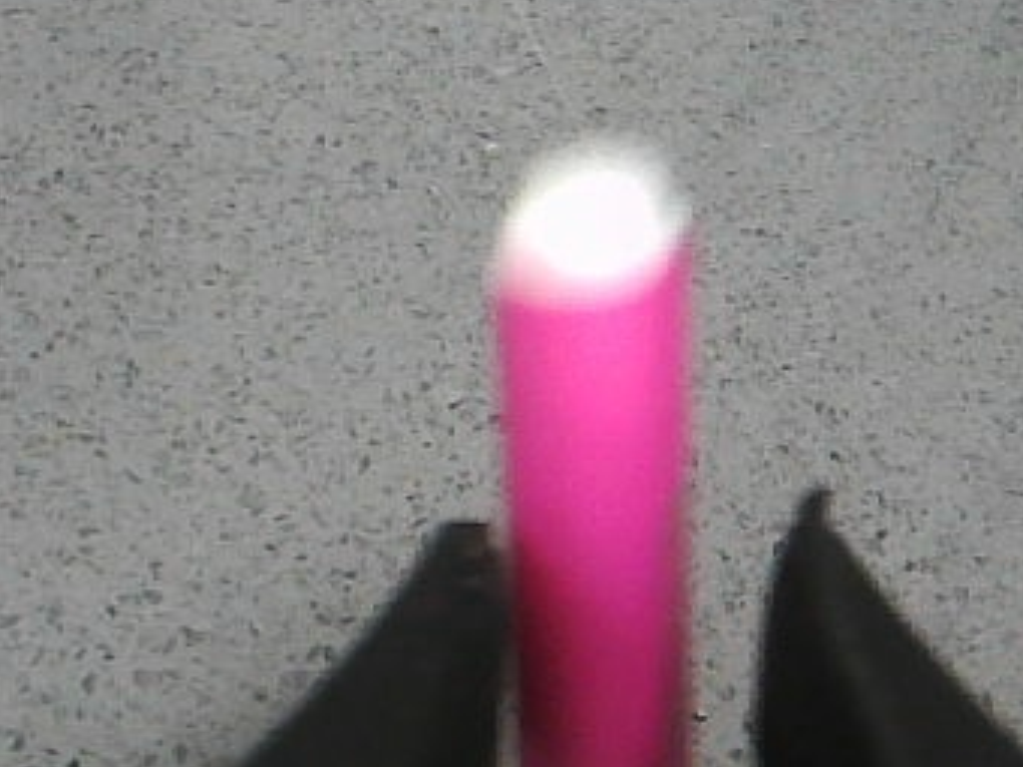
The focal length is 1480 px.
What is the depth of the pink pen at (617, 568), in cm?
10.4
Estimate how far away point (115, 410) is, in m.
0.276
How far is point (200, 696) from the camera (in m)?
0.244
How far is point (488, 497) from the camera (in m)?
0.284
